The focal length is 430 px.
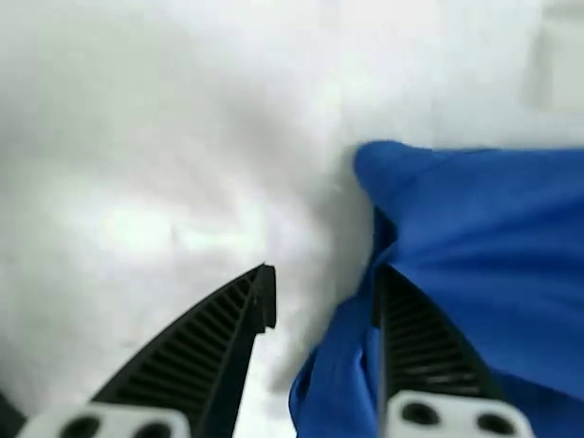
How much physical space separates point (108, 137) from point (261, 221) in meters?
0.05

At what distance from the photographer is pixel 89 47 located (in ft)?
0.38

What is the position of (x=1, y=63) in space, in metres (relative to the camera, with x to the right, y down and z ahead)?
(-0.080, -0.043, 0.118)

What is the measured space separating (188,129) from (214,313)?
0.181ft

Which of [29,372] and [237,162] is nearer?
[237,162]

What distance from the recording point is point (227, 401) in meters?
0.09

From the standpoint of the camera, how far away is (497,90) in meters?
0.12

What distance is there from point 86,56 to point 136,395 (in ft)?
0.29

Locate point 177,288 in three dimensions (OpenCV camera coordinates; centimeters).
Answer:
(-4.2, 2.6, 15.8)

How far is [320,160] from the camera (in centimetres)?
13.3

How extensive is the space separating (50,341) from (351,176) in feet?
0.44

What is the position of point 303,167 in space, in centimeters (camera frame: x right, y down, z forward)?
(0.4, -1.6, 13.4)

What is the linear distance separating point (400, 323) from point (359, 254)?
0.160 ft

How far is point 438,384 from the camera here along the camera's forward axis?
0.08 metres

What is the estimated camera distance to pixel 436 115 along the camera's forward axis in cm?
12.5

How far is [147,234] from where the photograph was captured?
14.6 centimetres

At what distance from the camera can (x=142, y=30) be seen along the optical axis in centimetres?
11.4

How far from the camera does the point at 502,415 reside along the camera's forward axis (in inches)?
2.92

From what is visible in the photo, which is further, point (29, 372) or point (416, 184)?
point (29, 372)

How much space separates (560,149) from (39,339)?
0.20 metres

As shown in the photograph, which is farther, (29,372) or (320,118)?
(29,372)
